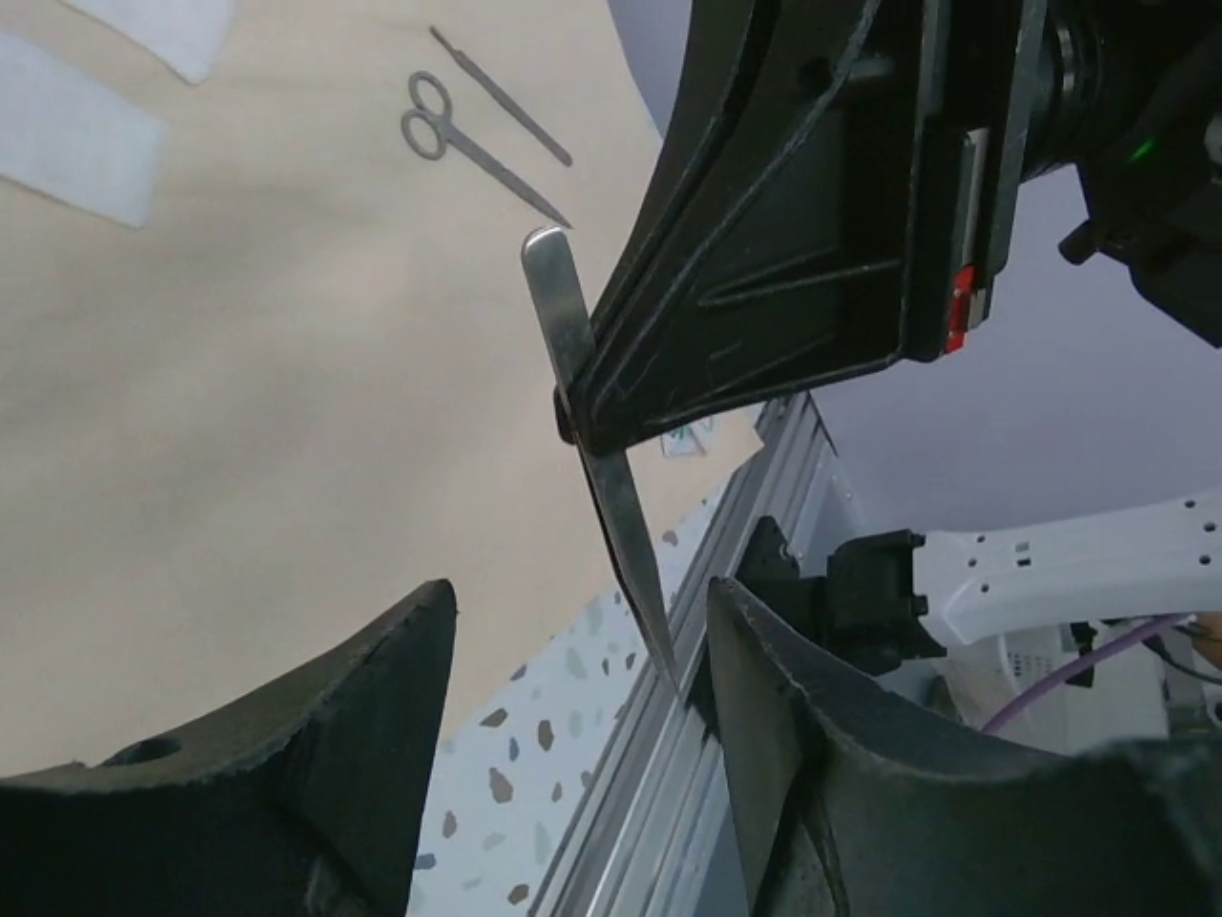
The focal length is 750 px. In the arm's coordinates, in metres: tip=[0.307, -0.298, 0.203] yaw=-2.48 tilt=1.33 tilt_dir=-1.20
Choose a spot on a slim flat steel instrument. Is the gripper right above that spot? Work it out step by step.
Slim flat steel instrument: at (552, 314)
Spot straight below the gripper: (180, 650)
Gap right in the picture ≈ -0.024 m (as if seen from straight overhead; perspective puts the point's pixel right of the landing spot)
Gap up in the picture ≈ 0.045 m
Picture right, in the arm's axes = (cos(yaw), sin(yaw)) = (cos(-2.48), sin(-2.48)) = (-0.789, -0.614)
Picture up, in the arm's axes = (-sin(yaw), cos(yaw)) = (0.614, -0.789)
Move = gap right × picture right + gap up × picture up = -0.024 × (-0.789, -0.614) + 0.045 × (0.614, -0.789) = (0.047, -0.021) m
Goal = tip + move = (0.307, -0.298) + (0.047, -0.021) = (0.354, -0.319) m
Distance to move = √(0.047² + (-0.021)²) = 0.051 m
Lined up (within 0.02 m)? 0.051 ≥ 0.02, so no
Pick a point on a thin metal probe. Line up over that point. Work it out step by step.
Thin metal probe: at (503, 94)
Spot straight below the gripper: (180, 650)
Gap right in the picture ≈ 0.122 m
Gap up in the picture ≈ 0.355 m
Picture right, in the arm's axes = (cos(yaw), sin(yaw)) = (cos(-2.48), sin(-2.48)) = (-0.789, -0.614)
Picture up, in the arm's axes = (-sin(yaw), cos(yaw)) = (0.614, -0.789)
Move = gap right × picture right + gap up × picture up = 0.122 × (-0.789, -0.614) + 0.355 × (0.614, -0.789) = (0.122, -0.355) m
Goal = tip + move = (0.307, -0.298) + (0.122, -0.355) = (0.429, -0.653) m
Distance to move = √(0.122² + (-0.355)²) = 0.375 m
Lined up before the move (within 0.02 m)? 0.375 ≥ 0.02, so no
